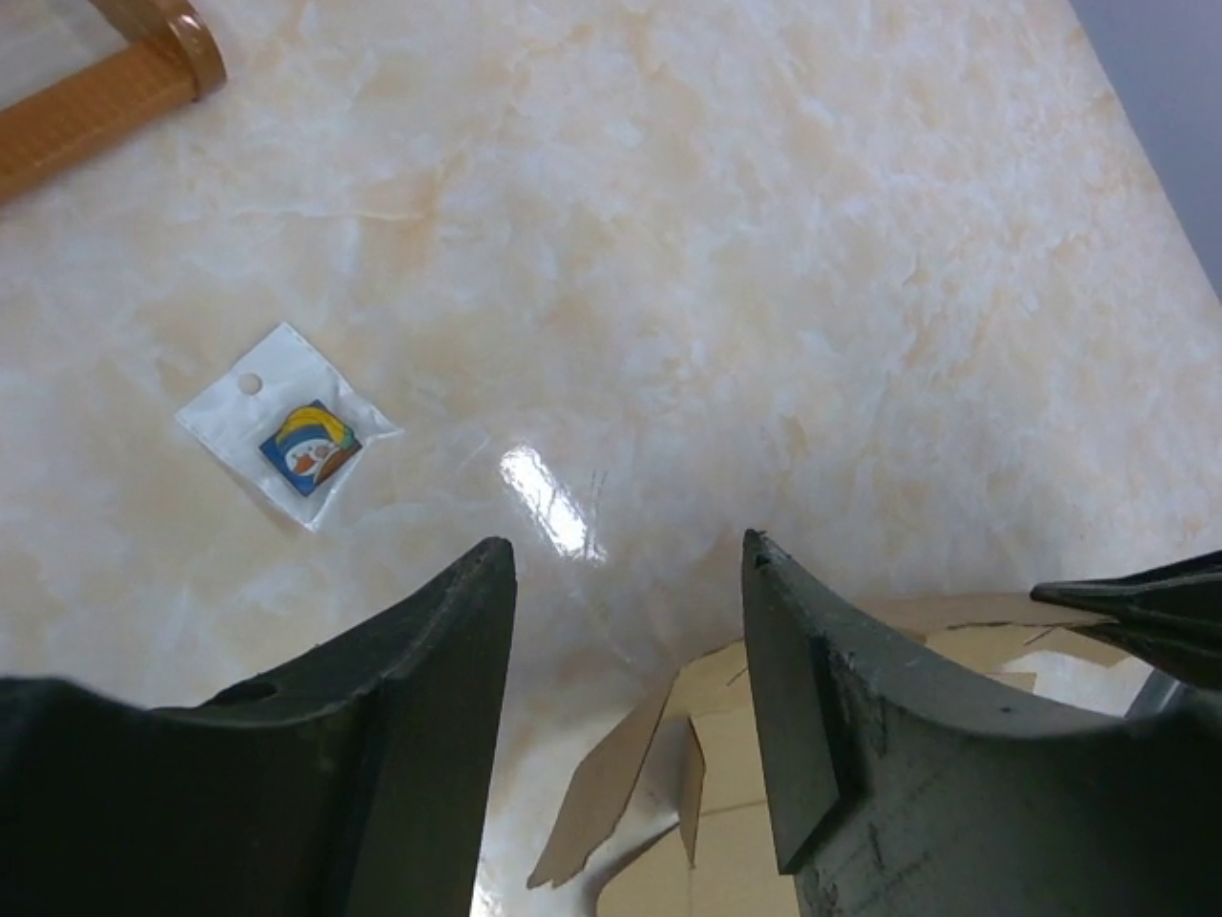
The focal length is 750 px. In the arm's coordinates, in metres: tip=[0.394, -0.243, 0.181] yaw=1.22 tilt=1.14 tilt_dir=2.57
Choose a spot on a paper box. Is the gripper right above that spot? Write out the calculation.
Paper box: at (711, 868)
Where the gripper would land: (454, 591)
Offset right in the picture ~ 0.118 m
Offset up in the picture ~ -0.116 m
Picture right, in the arm's axes = (cos(yaw), sin(yaw)) = (cos(1.22), sin(1.22)) = (0.344, 0.939)
Picture up, in the arm's axes = (-sin(yaw), cos(yaw)) = (-0.939, 0.344)
Move = offset right * picture right + offset up * picture up = 0.118 * (0.344, 0.939) + (-0.116) * (-0.939, 0.344) = (0.150, 0.071) m
Target = tip + move = (0.394, -0.243) + (0.150, 0.071) = (0.544, -0.172) m
Distance to move = sqrt(0.150**2 + 0.071**2) = 0.166 m
Lined up (within 0.02 m)? 0.166 >= 0.02, so no
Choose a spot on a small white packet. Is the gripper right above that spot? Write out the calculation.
Small white packet: at (281, 419)
Where the gripper would land: (454, 591)
Offset right in the picture ~ -0.068 m
Offset up in the picture ~ 0.059 m
Picture right, in the arm's axes = (cos(yaw), sin(yaw)) = (cos(1.22), sin(1.22)) = (0.344, 0.939)
Picture up, in the arm's axes = (-sin(yaw), cos(yaw)) = (-0.939, 0.344)
Move = offset right * picture right + offset up * picture up = -0.068 * (0.344, 0.939) + 0.059 * (-0.939, 0.344) = (-0.079, -0.044) m
Target = tip + move = (0.394, -0.243) + (-0.079, -0.044) = (0.315, -0.287) m
Distance to move = sqrt((-0.079)**2 + (-0.044)**2) = 0.090 m
Lined up (within 0.02 m)? 0.090 >= 0.02, so no
